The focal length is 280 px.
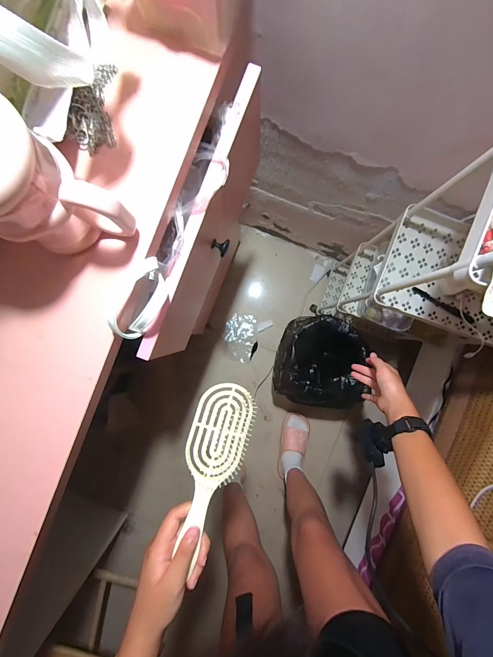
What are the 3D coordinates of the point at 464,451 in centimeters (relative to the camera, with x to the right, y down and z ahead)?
(47.2, 26.8, 58.5)

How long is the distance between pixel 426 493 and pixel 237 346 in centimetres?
76.9

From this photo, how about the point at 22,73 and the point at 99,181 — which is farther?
the point at 99,181

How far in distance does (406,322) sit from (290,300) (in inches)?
17.61

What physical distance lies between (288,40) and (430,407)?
0.81m

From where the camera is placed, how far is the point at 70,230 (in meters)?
0.31

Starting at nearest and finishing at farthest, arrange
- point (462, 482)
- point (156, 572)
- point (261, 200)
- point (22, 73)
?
point (22, 73) → point (156, 572) → point (462, 482) → point (261, 200)

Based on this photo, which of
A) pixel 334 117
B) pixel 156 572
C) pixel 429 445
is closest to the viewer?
pixel 156 572

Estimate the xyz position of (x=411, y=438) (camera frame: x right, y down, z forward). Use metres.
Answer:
(0.228, 0.154, 0.375)

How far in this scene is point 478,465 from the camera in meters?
0.55

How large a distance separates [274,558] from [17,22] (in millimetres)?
1288

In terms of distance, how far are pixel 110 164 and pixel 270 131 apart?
1.128 ft

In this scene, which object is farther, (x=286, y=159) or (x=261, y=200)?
(x=261, y=200)

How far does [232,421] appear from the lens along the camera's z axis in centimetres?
34.5

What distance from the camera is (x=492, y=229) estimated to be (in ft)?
1.02

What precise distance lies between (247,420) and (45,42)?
37.4 cm

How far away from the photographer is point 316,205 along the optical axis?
0.72 metres

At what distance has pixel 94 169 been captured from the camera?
1.045 ft

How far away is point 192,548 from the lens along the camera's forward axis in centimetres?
29.6

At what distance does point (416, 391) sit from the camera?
789mm

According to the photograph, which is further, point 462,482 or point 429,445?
point 462,482

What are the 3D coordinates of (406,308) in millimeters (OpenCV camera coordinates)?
(320, -38, 554)

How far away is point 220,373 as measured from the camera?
3.426 ft
